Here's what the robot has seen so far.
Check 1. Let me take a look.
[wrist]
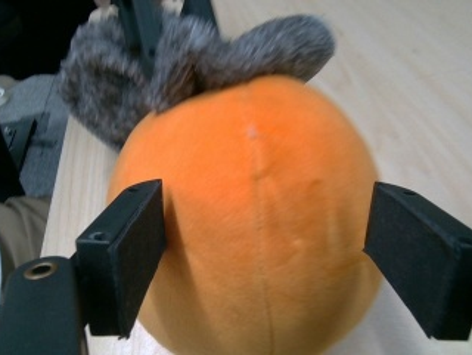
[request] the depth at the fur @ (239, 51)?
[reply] 126 mm.
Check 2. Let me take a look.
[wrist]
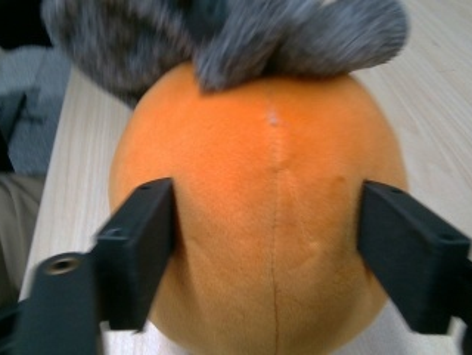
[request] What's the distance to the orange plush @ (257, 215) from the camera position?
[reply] 79 mm.
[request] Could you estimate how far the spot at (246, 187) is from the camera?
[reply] 80 mm.
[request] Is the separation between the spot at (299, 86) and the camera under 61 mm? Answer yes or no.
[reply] No.
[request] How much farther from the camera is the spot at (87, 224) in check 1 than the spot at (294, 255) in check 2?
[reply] 126 mm.
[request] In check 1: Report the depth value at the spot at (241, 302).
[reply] 105 mm.
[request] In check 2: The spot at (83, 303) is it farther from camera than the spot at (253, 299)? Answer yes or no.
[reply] No.
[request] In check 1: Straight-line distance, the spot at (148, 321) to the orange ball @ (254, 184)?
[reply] 57 mm.
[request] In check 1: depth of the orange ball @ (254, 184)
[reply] 107 mm.
